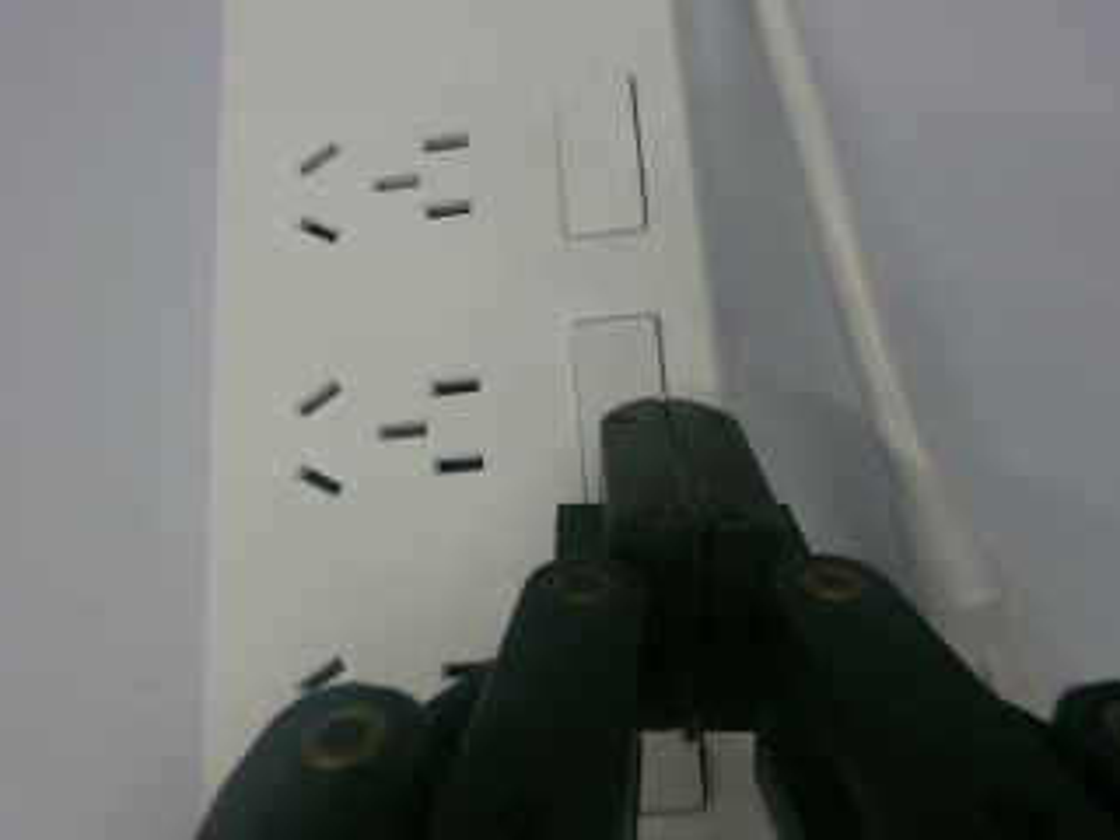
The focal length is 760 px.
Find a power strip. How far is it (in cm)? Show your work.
Position in the image: (463, 288)
Opposite edges: (215, 397), (715, 397)
Apparent size = 715 - 215 = 500 px
Real size ≈ 8.3 cm
Distance from the camera = focal length · real size / apparent size = 760 · 8.3 / 500 = 12.6 cm
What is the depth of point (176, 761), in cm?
14.1
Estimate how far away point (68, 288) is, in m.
0.164
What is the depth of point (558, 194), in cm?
12.7
